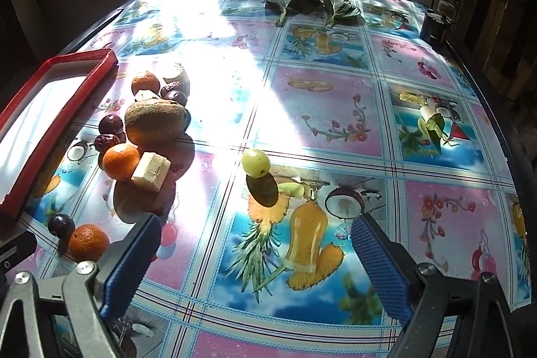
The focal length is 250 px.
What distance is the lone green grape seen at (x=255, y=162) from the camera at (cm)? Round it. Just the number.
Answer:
20
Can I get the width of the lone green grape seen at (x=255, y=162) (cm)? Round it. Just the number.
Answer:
2
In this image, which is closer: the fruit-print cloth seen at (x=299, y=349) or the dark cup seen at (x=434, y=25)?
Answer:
fruit-print cloth
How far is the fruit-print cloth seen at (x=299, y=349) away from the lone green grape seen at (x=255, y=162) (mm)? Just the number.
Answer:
147
